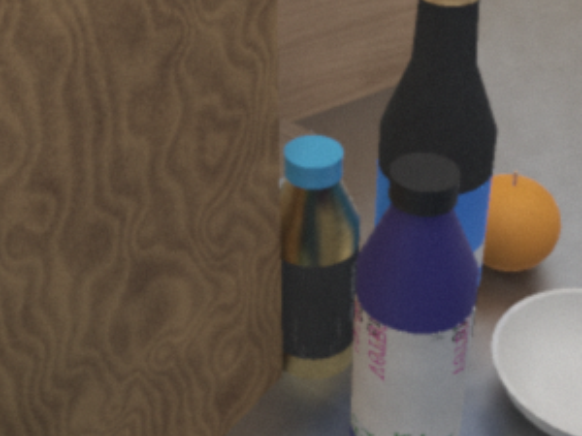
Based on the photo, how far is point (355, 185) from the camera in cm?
72.4

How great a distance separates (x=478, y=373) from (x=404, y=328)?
139 millimetres

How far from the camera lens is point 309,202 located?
1.682 ft

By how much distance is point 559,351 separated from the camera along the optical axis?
23.03 inches

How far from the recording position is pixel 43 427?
40.6 cm

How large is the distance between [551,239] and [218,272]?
24.0 centimetres

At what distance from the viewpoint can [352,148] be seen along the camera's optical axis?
762mm

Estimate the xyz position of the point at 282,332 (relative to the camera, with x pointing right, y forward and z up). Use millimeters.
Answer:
(-5, 563, -63)

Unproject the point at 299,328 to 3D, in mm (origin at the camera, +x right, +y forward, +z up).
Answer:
(4, 554, -59)

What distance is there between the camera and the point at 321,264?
1.724 ft

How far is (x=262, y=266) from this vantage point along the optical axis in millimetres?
512

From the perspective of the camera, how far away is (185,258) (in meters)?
0.449
